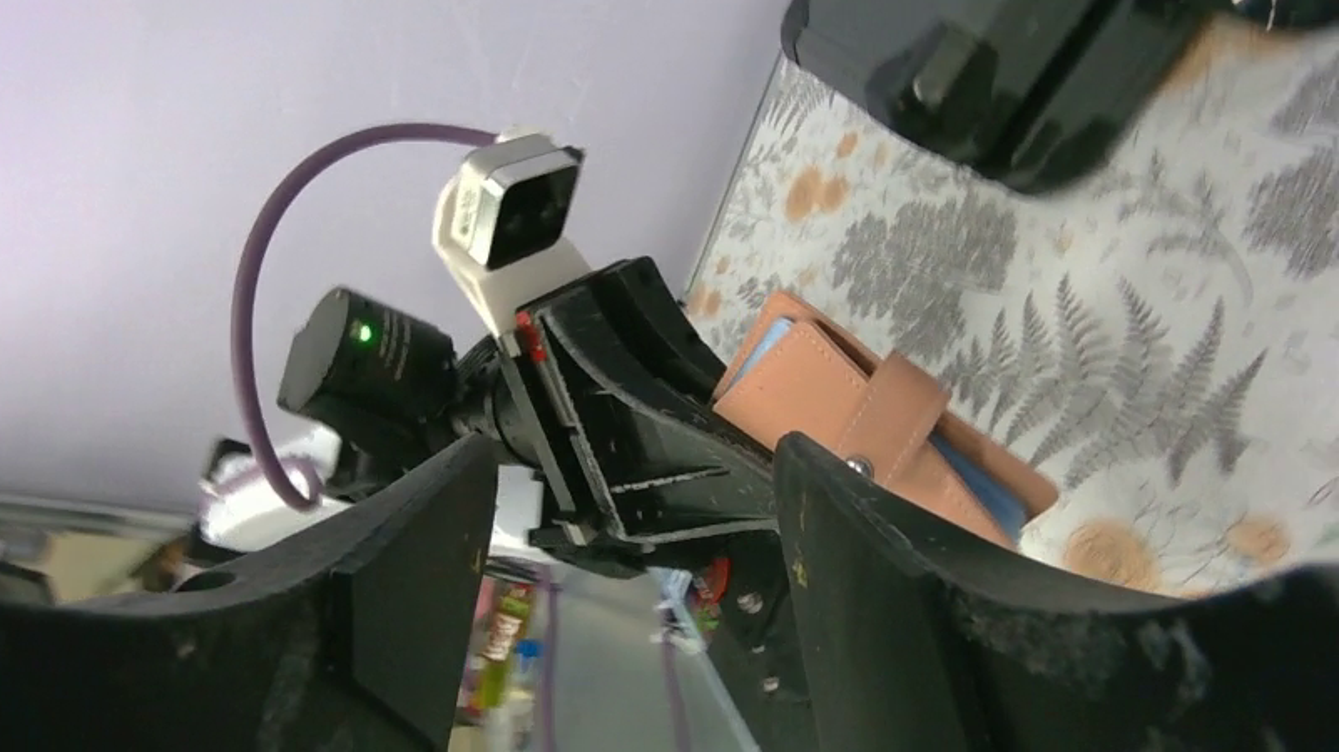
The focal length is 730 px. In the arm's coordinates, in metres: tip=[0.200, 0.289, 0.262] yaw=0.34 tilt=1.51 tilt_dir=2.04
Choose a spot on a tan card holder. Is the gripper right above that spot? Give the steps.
Tan card holder: pixel (863, 401)
Where the gripper would land: (1319, 582)
Gap right in the image ≈ -0.020 m
Gap up in the image ≈ 0.040 m
Image right, in the arm's axes = (cos(yaw), sin(yaw)) = (cos(0.34), sin(0.34)) = (0.943, 0.333)
Image up, in the arm's axes = (-sin(yaw), cos(yaw)) = (-0.333, 0.943)
Move = gap right × image right + gap up × image up = -0.020 × (0.943, 0.333) + 0.040 × (-0.333, 0.943) = (-0.032, 0.031) m
Target = tip + move = (0.200, 0.289) + (-0.032, 0.031) = (0.168, 0.320) m
Distance to move = √((-0.032)² + 0.031²) = 0.045 m
Lined up (within 0.02 m)? 0.045 ≥ 0.02, so no
